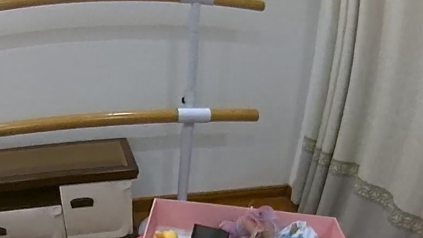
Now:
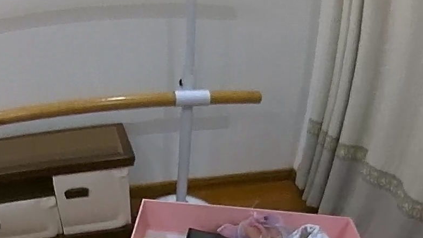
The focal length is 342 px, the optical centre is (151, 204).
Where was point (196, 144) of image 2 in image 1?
[195, 160]
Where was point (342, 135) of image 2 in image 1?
[335, 152]
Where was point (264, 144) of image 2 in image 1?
[261, 161]
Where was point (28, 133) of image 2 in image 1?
[35, 144]
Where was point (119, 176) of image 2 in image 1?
[123, 188]
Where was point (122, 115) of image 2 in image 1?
[126, 130]
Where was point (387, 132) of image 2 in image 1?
[377, 148]
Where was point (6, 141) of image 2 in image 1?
[14, 151]
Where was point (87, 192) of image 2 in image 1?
[92, 203]
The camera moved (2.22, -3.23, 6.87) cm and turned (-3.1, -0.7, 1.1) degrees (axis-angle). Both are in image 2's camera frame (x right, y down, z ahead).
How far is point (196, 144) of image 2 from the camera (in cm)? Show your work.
In image 1: (195, 160)
Lens distortion: small
Without the rotation = (195, 160) rotated by (3.1, 0.7, -1.1) degrees = (199, 140)
Disparity in y = 140 - 144 = -4 px, too small to triangulate
Depth ≈ 166.5 cm
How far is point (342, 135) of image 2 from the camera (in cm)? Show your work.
In image 1: (335, 152)
Lens distortion: too large to triangulate
Depth ≈ 128.3 cm
